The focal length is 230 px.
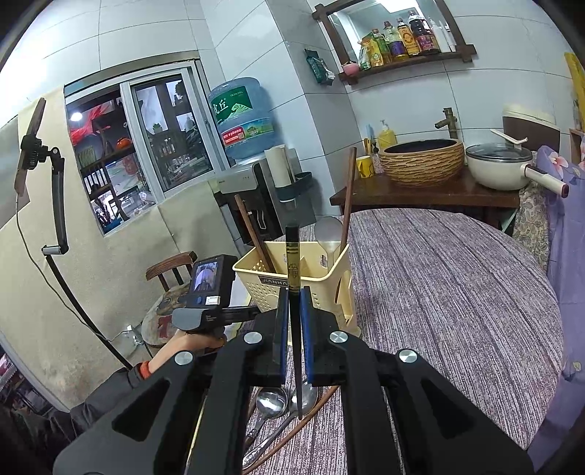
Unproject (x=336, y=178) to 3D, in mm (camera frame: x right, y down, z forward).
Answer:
(201, -267, 1008)

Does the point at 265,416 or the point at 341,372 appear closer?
the point at 341,372

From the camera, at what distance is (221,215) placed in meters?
1.131

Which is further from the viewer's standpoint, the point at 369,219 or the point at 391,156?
the point at 391,156

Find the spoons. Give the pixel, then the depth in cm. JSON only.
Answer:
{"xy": [272, 402], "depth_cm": 22.0}

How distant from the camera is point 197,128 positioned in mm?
1053

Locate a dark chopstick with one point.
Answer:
(292,262)

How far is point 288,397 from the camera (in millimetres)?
237

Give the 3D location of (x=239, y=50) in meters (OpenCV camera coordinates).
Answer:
(-0.286, -0.994, 0.872)

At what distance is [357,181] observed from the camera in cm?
106.9

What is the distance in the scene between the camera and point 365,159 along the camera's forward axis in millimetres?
1052

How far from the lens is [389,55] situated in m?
0.732

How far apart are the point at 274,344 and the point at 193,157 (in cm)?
121.0

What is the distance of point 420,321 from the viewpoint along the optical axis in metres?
0.276

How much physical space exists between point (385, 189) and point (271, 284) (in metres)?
0.745

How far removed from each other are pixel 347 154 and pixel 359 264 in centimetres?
77.8

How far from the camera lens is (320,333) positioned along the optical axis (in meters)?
0.078

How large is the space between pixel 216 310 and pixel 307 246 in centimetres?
14.5

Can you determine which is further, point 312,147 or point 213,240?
point 213,240
